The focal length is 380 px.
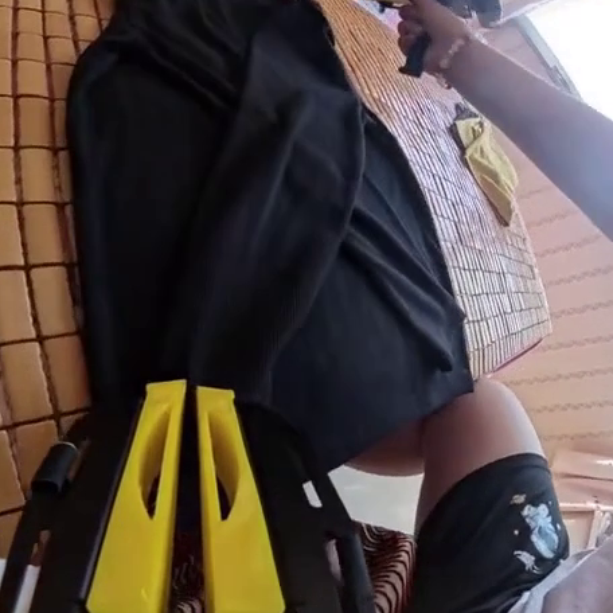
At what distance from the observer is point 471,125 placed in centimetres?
83.8

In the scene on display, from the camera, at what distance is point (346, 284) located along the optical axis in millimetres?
321

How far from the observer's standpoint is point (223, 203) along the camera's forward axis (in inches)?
9.79

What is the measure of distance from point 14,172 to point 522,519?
54.3 centimetres

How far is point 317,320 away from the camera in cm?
28.3

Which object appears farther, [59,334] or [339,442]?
[339,442]

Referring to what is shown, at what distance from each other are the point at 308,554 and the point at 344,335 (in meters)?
0.240

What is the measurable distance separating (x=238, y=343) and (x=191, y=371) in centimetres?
3.7

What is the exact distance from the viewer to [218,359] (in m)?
0.214

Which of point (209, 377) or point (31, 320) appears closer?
point (31, 320)

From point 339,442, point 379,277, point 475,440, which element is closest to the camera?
point 339,442

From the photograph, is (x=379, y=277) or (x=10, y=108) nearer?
(x=10, y=108)

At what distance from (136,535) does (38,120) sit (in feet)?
0.758

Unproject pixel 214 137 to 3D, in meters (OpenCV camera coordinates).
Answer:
(-0.061, -0.126, 0.264)

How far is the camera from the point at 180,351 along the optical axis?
0.197 m

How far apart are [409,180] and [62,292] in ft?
1.432

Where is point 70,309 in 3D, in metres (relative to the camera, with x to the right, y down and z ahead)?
(-0.114, -0.002, 0.162)

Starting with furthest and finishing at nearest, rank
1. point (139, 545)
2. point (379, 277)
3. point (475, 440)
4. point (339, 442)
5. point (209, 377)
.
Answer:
point (475, 440) → point (379, 277) → point (339, 442) → point (209, 377) → point (139, 545)

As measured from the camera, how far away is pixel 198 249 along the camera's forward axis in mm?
223

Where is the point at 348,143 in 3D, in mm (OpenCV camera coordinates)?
(49, -167, 384)

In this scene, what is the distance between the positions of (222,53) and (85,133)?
7.19 inches

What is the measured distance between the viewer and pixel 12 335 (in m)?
0.137

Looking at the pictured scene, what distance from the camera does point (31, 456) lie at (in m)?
0.127
